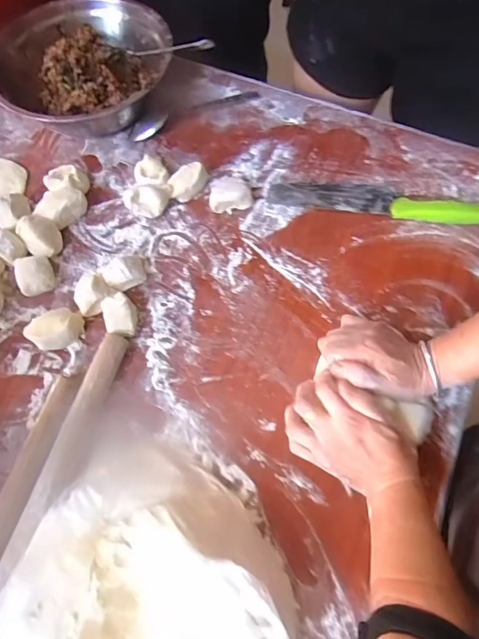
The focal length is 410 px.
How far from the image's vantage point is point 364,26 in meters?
0.484

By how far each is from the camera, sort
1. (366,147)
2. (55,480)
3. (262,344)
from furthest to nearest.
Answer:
(366,147) → (262,344) → (55,480)

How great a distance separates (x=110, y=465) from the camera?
403 millimetres

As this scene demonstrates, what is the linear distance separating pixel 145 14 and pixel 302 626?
78.4cm

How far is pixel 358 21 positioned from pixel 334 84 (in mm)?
156

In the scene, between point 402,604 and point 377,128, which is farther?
point 377,128

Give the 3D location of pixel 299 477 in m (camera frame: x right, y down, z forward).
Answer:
(0.061, 0.159, 0.412)

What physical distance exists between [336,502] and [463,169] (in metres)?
0.465

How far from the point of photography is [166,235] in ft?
1.708

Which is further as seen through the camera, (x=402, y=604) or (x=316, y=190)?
(x=316, y=190)

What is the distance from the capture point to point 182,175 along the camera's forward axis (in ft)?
1.693

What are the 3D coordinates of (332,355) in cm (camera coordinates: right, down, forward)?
(8.8, 3.3, 38.3)

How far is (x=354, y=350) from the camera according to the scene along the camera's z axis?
1.242ft

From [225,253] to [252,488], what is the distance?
0.271 metres

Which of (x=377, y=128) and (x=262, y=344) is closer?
(x=262, y=344)

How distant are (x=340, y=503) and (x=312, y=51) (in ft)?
1.927

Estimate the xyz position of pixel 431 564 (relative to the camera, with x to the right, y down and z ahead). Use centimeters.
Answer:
(13.1, 16.6, 27.5)

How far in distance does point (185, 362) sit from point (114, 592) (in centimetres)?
21.8

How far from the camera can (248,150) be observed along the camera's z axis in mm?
573

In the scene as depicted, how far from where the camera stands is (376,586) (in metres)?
0.283

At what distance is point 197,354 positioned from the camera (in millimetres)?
461

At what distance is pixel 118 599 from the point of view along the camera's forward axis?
0.351 meters

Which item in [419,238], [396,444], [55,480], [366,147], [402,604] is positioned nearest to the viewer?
[402,604]
